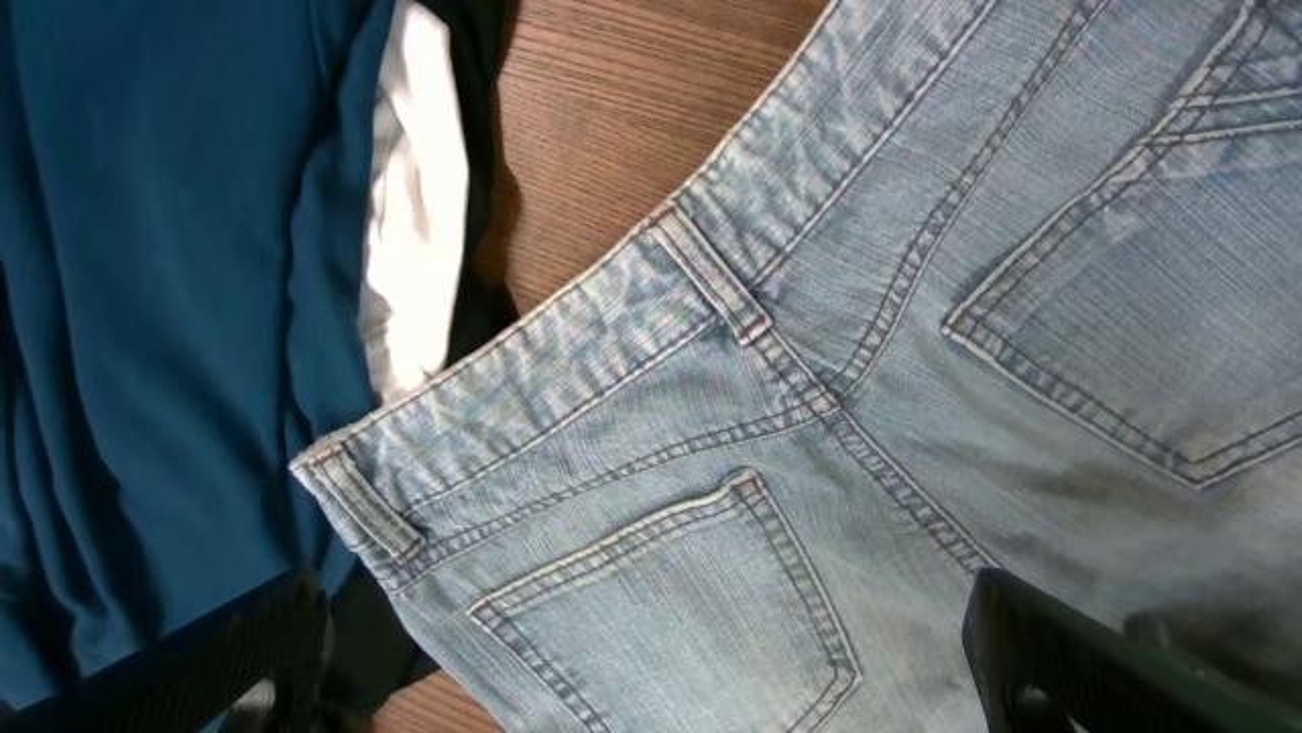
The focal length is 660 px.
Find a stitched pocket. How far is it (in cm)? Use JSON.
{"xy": [676, 632], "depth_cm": 28.1}
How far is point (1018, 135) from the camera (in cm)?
21.3
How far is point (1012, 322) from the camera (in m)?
0.230
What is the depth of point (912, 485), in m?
0.251
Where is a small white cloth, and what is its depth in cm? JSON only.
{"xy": [418, 159], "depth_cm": 21.8}
